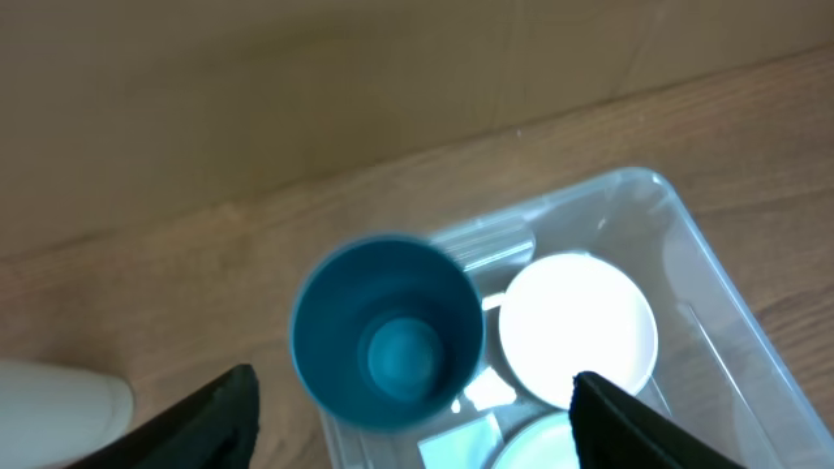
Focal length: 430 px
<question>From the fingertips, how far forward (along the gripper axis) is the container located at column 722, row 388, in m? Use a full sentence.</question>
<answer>Only counting the approach direction, the container located at column 722, row 388 is forward of the fingertip plane by 0.16 metres.</answer>
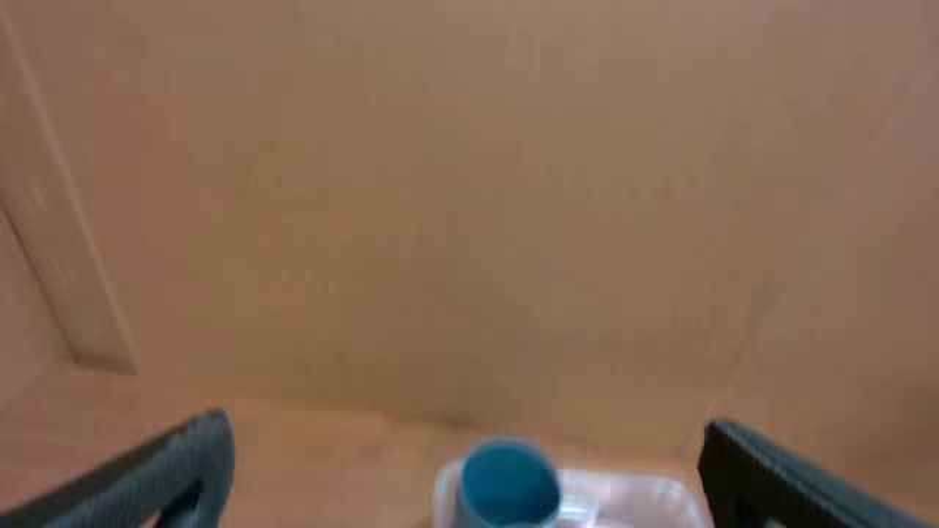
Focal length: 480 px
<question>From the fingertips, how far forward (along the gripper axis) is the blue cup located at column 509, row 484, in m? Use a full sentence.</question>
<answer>Only counting the approach direction, the blue cup located at column 509, row 484 is forward of the fingertip plane by 0.26 metres.</answer>
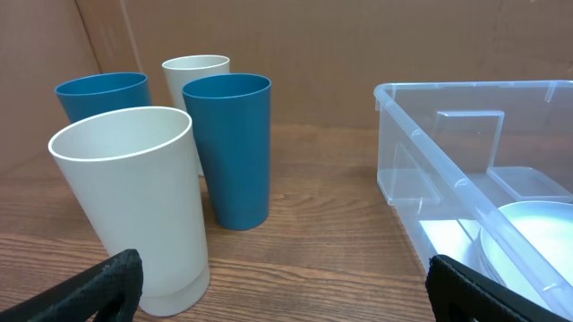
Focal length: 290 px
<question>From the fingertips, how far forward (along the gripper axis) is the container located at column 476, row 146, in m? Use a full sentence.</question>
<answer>Only counting the approach direction, the container located at column 476, row 146 is forward of the fingertip plane by 0.31 metres.</answer>
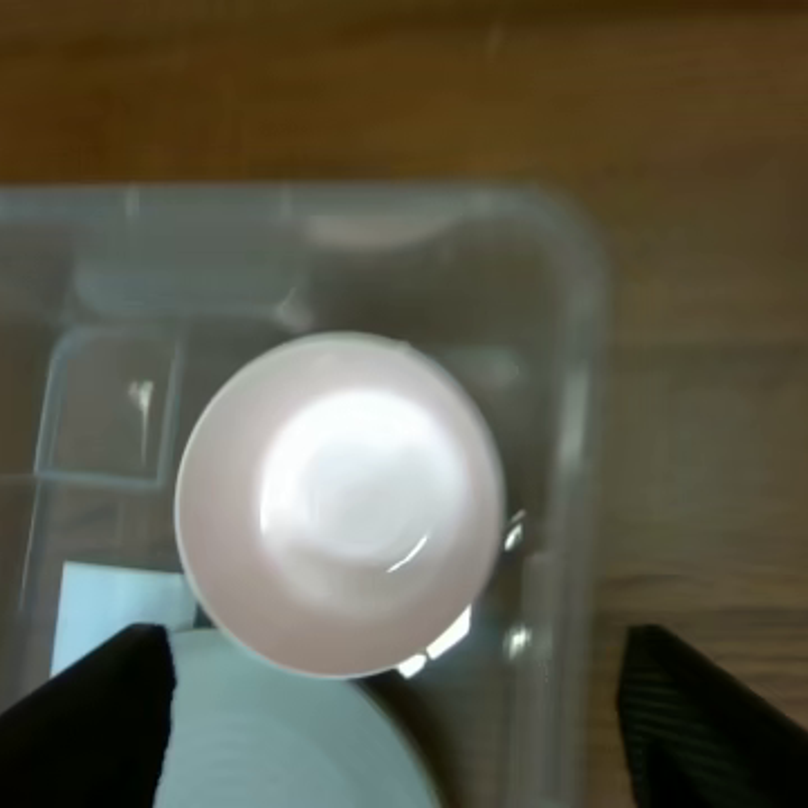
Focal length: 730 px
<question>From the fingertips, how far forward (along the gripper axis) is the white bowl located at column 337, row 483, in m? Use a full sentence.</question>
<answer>Only counting the approach direction, the white bowl located at column 337, row 483 is forward of the fingertip plane by 0.17 metres.</answer>
